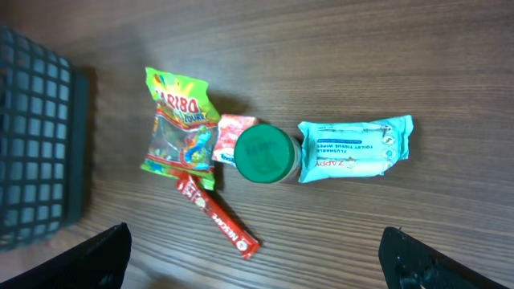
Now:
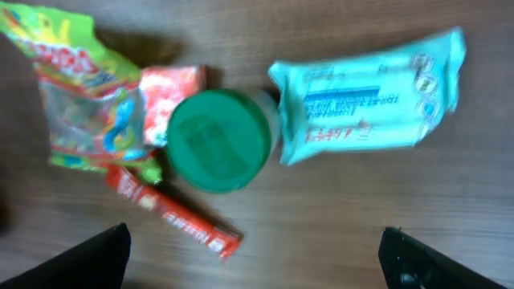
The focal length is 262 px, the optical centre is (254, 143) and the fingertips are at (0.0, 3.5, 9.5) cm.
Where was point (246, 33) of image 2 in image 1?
[288, 103]
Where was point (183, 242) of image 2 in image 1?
[216, 242]
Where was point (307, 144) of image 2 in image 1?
[316, 167]
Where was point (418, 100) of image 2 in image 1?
[384, 148]
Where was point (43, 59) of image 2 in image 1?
[166, 102]
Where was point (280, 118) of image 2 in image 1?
[302, 152]
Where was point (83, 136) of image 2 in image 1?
[173, 150]
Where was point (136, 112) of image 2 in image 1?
[211, 140]
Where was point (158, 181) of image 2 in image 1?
[211, 189]
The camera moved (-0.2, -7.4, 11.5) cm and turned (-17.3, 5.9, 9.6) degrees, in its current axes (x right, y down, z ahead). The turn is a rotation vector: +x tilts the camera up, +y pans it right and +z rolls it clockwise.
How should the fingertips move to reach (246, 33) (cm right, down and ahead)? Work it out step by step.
Same point in image 1: (288, 103)
Lens distortion: small
Corrected for the turn = (288, 103) rotated by (17.3, -5.9, -9.6) degrees = (248, 13)
Disparity in y = 13 - 33 = -20 px
Pixels from centre = 13 - 143 = -130 px
Depth = (focal length · move down - pixels from centre · move ahead) / disparity = (262 · (-7.4) - (-130) · 11.5) / (-20) = (-1938.8 - (-1495)) / (-20) = -443.8 / (-20) = 22.2 cm
Right of the camera = (x - centre x) · depth / focal length = (246 - 254) · 22.2 / 262 = -0.7 cm
Down from the camera = (y - centre y) · depth / focal length = (33 - 143) · 22.2 / 262 = -9.3 cm
From the fingertips = (right, down, depth) - fingertips = (-0.7, -9.3, 22.2) - (0.0, 3.5, 9.5) = (-0.7, -12.8, 12.7) cm
Between the fingers? no
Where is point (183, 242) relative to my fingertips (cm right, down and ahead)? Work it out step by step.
Same point in image 1: (216, 242)
Lens distortion: small
Corrected for the turn = (216, 242) rotated by (17.3, -5.9, -9.6) degrees = (201, 167)
Disparity in y = 167 - 242 = -75 px
Pixels from centre = 167 - 143 = 24 px
Depth = (focal length · move down - pixels from centre · move ahead) / disparity = (262 · (-7.4) - 24 · 11.5) / (-75) = (-1938.8 - 276) / (-75) = -2214.8 / (-75) = 29.5 cm
Right of the camera = (x - centre x) · depth / focal length = (183 - 254) · 29.5 / 262 = -8.0 cm
Down from the camera = (y - centre y) · depth / focal length = (242 - 143) · 29.5 / 262 = 11.1 cm
From the fingertips = (right, down, depth) - fingertips = (-8.0, 11.1, 29.5) - (0.0, 3.5, 9.5) = (-8.0, 7.6, 20.0) cm
Between the fingers? no
